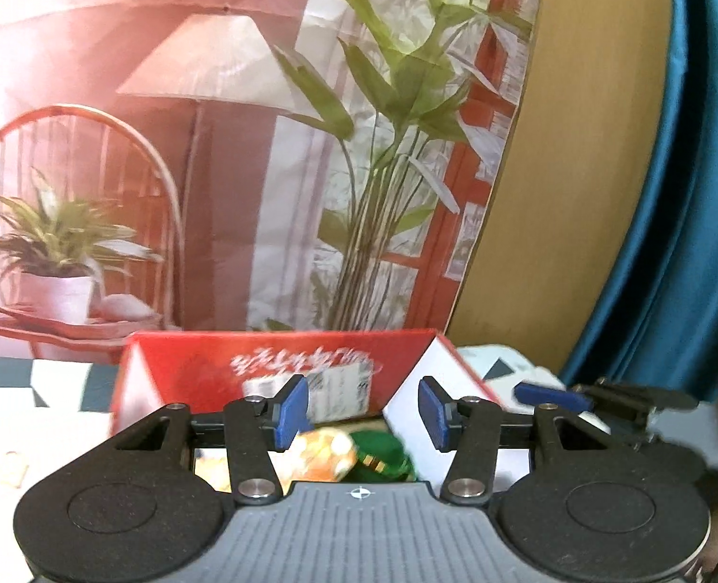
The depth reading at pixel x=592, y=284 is 60 cm.
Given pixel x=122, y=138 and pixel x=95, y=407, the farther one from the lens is pixel x=122, y=138.
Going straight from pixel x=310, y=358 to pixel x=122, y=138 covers 36 cm.
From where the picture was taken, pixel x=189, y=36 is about 31 cm away.
